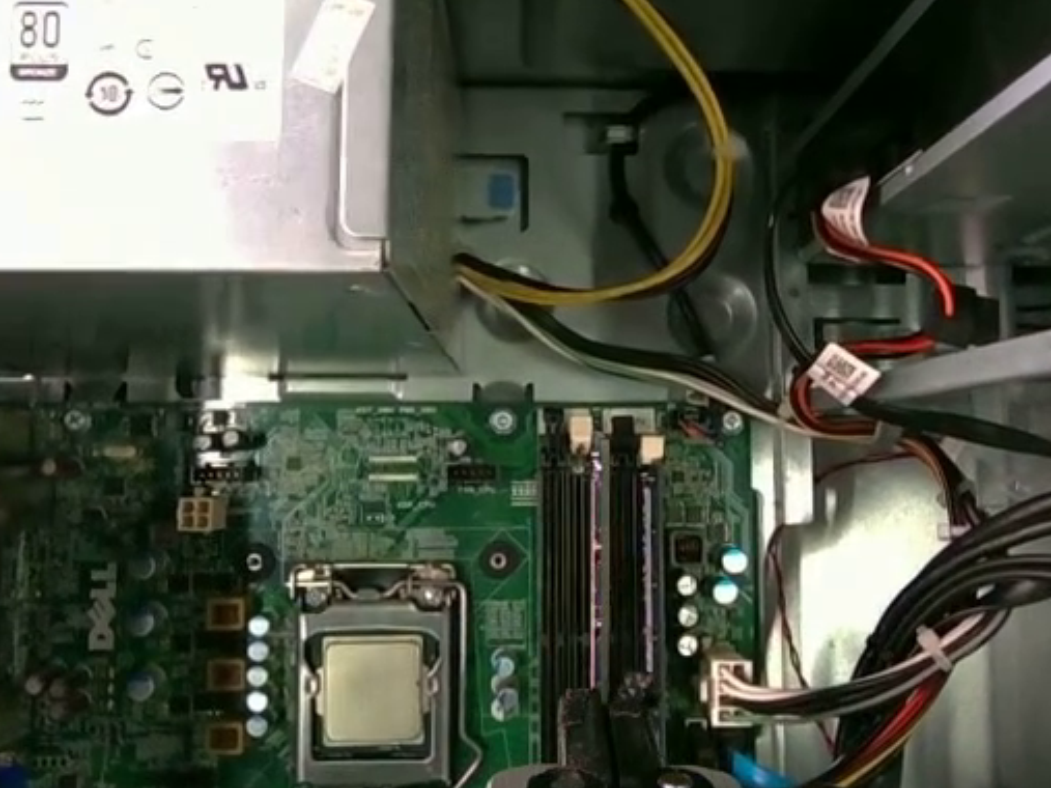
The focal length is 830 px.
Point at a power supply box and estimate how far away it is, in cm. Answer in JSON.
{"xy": [173, 100], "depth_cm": 11.9}
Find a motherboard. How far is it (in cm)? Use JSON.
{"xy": [264, 616], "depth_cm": 25.0}
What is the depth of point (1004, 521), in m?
0.203
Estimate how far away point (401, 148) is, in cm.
13.4
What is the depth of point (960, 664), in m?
0.278
